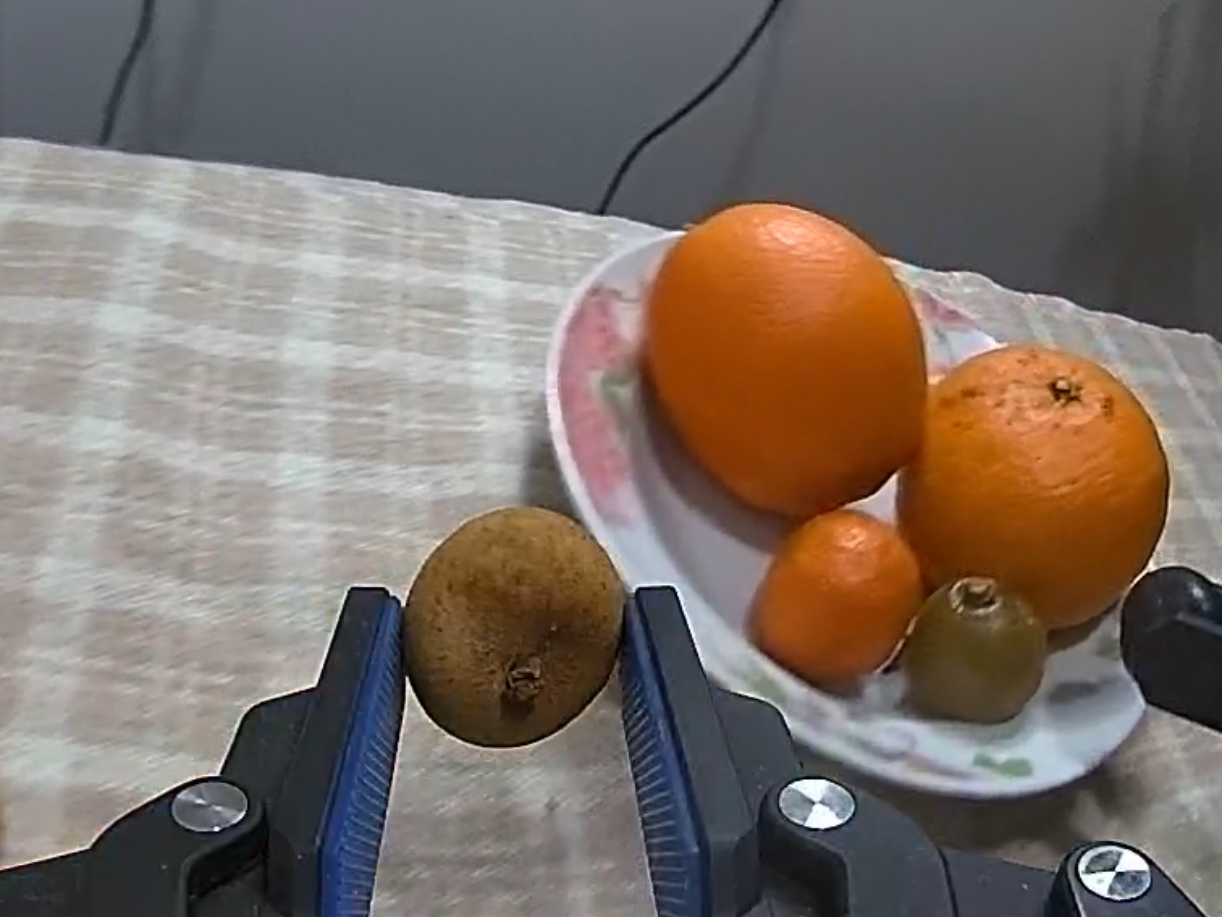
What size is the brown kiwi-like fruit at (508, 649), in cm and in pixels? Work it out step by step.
Real span ≈ 3.0 cm
Edges: (497, 749), (526, 507)
Span in the image = √((526 − 497)² + (749 − 507)²) = 244 px
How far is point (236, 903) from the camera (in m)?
0.07
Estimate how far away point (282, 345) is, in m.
0.25
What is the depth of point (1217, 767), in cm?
22.4
